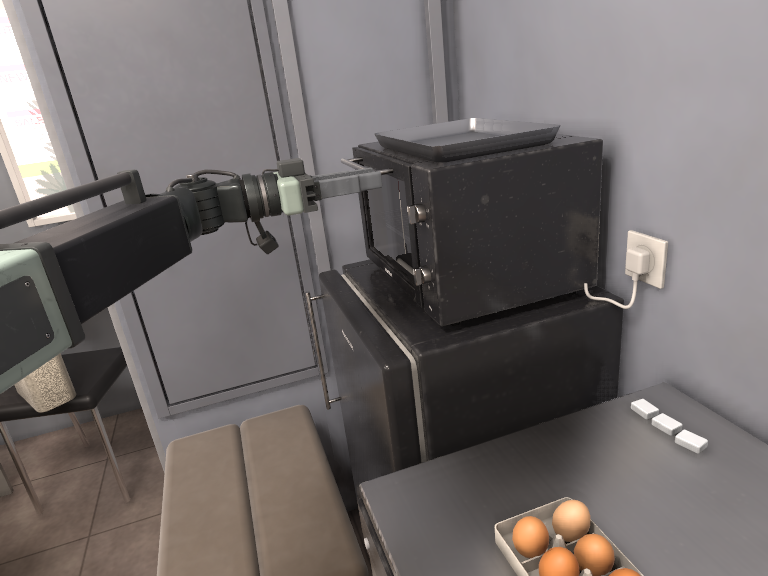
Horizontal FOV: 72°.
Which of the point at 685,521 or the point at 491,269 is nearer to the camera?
the point at 685,521

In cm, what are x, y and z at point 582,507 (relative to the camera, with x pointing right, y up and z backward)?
(23.6, -26.1, -62.8)

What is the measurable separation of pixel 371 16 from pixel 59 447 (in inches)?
86.75

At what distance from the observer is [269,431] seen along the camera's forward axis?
4.603 ft

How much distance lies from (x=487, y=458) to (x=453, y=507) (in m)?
0.110

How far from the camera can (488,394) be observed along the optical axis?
950mm

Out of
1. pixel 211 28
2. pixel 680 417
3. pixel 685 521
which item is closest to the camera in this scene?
pixel 685 521

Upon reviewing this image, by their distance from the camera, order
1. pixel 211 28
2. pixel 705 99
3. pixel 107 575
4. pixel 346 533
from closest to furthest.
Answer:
1. pixel 705 99
2. pixel 346 533
3. pixel 211 28
4. pixel 107 575

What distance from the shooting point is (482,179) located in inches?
33.44

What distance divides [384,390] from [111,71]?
3.010ft

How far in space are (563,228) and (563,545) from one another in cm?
52.7

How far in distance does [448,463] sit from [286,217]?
2.673ft

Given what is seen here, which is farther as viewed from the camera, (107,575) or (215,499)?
(107,575)

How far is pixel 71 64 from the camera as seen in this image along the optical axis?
1125 mm

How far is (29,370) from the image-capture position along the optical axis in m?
0.424

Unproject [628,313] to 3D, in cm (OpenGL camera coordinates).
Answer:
(45.8, -4.8, -98.9)

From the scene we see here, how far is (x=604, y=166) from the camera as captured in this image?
96.2 centimetres

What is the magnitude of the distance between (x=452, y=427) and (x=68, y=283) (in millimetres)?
674

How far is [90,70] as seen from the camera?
113.9cm

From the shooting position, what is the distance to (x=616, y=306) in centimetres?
98.0

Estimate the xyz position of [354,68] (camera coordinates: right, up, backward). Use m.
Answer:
(-0.074, 0.551, -1.325)

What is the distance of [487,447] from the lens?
2.705ft
